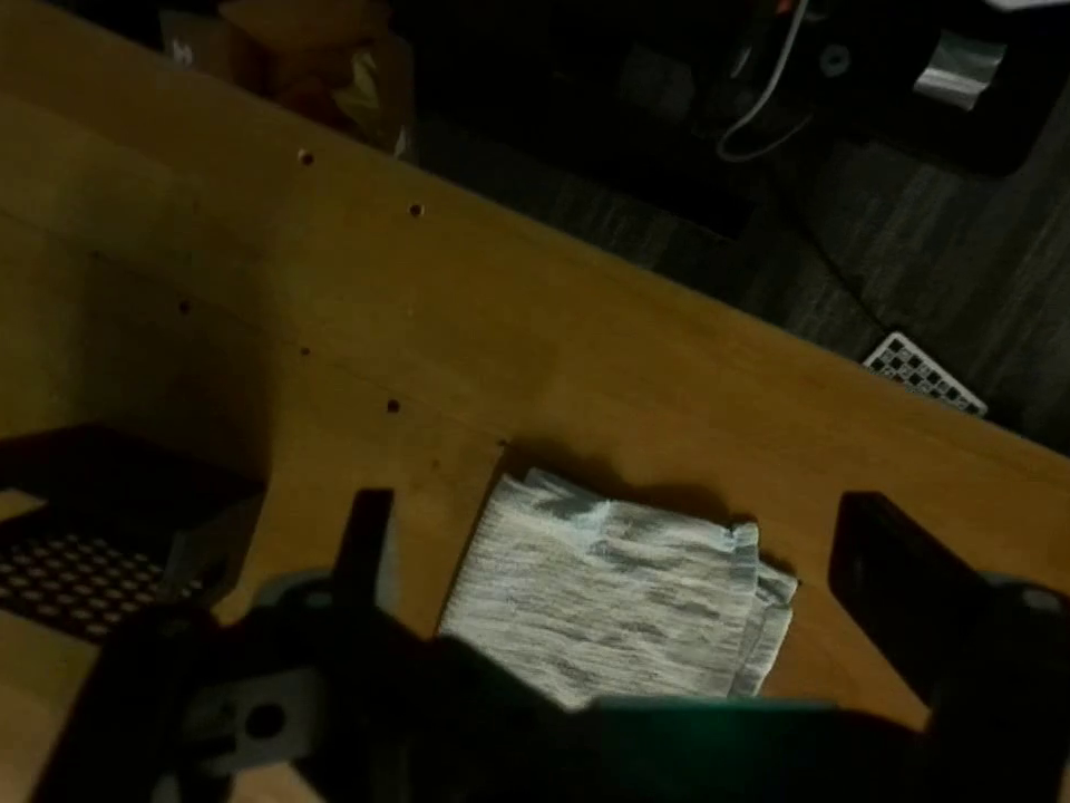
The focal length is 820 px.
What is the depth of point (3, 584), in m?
0.45
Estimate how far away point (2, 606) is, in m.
0.43
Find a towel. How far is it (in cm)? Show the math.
Location: (620, 598)
Endpoints: (461, 566), (779, 645)
Apparent span = √((779 − 461)² + (645 − 566)²) = 328 px
True span ≈ 21.0 cm
Distance from the camera = focal length × true span ÷ apparent span = 820 × 21.0 ÷ 328 = 52.5 cm
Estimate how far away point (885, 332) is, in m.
1.35
